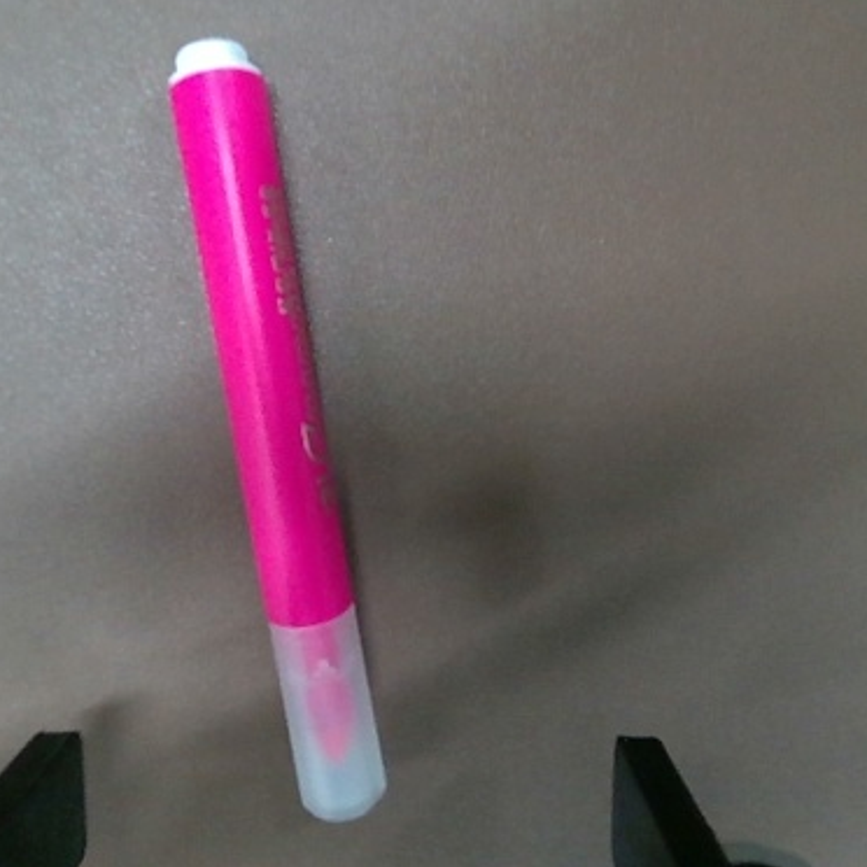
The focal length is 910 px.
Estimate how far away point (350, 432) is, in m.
0.158
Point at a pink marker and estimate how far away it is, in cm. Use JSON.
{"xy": [217, 89], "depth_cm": 13.6}
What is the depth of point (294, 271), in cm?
14.7
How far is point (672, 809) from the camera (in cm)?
12.4
